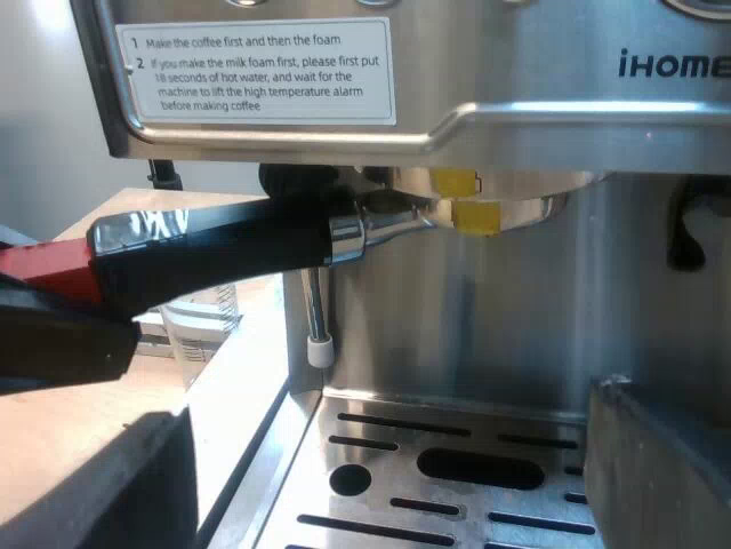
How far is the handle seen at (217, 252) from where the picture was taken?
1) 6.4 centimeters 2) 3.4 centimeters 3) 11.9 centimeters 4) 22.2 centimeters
4
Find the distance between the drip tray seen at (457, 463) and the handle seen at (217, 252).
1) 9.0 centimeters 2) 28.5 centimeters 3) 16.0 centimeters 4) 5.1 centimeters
3
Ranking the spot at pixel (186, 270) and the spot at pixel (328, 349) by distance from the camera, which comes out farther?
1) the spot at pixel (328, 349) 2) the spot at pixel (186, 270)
1
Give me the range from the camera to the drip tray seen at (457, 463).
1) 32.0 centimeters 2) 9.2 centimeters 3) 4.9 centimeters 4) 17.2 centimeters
1
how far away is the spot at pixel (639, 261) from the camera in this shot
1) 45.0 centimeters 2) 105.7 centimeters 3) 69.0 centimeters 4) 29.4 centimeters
4
